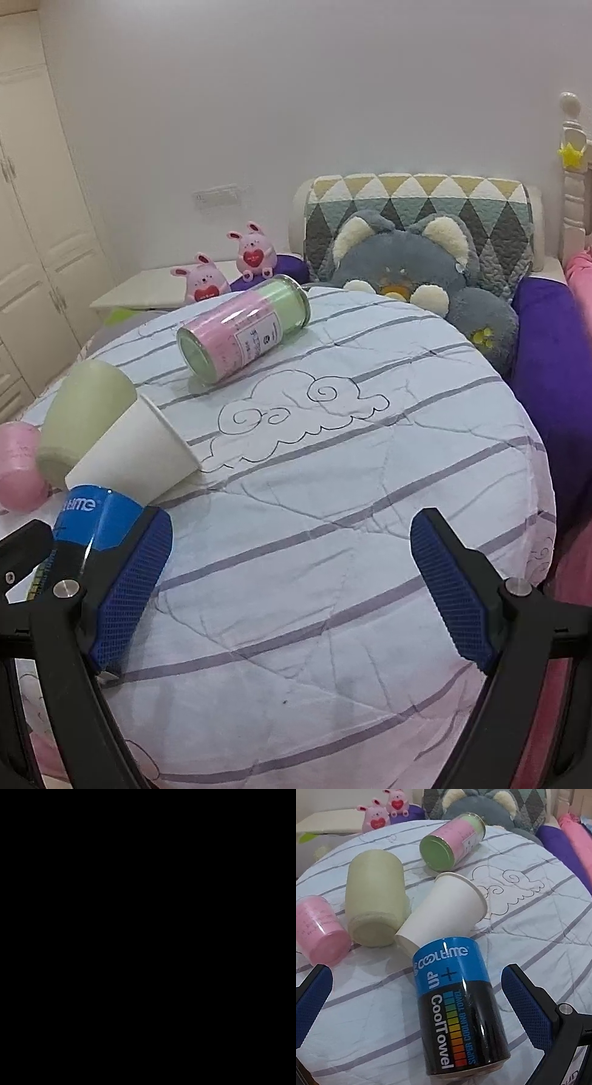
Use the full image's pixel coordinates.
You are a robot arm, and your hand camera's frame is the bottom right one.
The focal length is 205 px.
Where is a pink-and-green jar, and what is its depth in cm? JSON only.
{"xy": [451, 841], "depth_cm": 29.7}
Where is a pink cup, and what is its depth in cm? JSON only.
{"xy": [317, 927], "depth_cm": 19.6}
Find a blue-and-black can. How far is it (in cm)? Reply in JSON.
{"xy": [458, 1007], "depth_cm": 12.6}
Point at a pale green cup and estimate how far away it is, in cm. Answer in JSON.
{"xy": [375, 897], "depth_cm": 21.2}
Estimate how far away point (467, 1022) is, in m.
0.117
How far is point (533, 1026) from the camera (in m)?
0.065
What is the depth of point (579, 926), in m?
0.224
